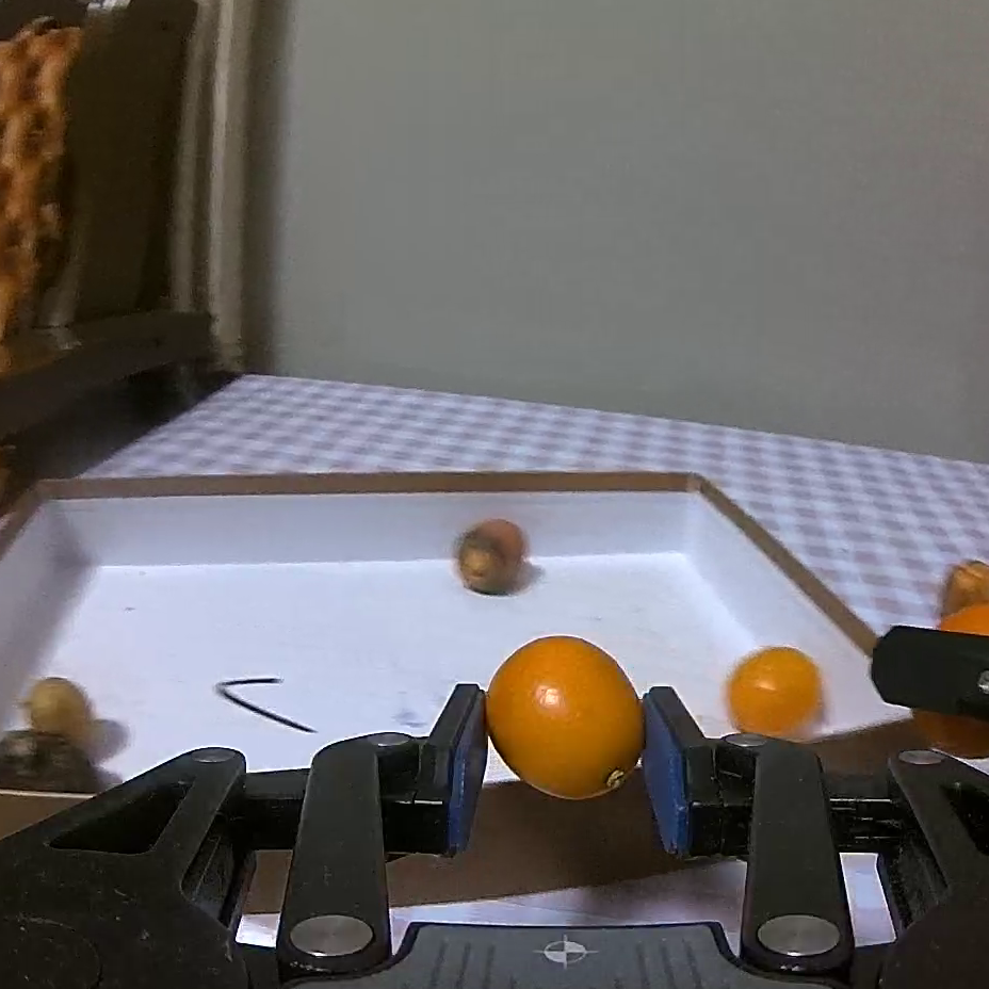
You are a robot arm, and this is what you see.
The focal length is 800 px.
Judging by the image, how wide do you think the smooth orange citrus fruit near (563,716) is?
2.8 cm
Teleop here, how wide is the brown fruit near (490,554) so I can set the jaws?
3.3 cm
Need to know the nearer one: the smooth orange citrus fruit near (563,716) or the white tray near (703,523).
the smooth orange citrus fruit
